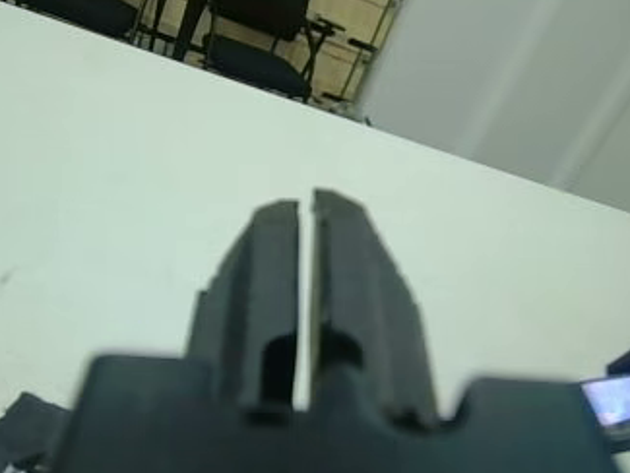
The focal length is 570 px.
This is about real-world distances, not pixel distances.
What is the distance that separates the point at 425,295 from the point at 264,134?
250 mm

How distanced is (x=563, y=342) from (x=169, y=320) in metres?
0.284

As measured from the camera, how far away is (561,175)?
10.974 ft

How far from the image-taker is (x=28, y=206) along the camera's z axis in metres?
0.291

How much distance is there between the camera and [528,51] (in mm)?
3145

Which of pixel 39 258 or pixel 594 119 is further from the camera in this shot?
pixel 594 119

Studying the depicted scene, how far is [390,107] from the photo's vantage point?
10.953 feet

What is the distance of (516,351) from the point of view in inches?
14.31

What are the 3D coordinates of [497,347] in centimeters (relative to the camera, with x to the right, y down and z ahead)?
(11.4, 7.0, 35.9)

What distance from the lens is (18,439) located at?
14.5cm

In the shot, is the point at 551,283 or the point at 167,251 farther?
the point at 551,283

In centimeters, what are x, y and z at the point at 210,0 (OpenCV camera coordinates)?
(-48.2, -108.0, 266.0)

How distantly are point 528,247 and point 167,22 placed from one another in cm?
265.9

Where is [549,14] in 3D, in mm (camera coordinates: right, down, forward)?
(1217, -1152, 3065)

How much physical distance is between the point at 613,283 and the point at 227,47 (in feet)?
7.748

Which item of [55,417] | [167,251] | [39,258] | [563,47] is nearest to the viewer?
[55,417]

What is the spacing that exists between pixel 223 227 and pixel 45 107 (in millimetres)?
169

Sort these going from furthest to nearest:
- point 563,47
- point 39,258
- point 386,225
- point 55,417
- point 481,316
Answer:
point 563,47 > point 386,225 > point 481,316 > point 39,258 > point 55,417

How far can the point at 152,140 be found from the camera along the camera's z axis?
43.2cm

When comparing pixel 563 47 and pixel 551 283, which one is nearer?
pixel 551 283

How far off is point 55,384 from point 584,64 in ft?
11.318

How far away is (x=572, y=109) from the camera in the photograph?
3226mm

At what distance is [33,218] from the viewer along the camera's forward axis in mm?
284
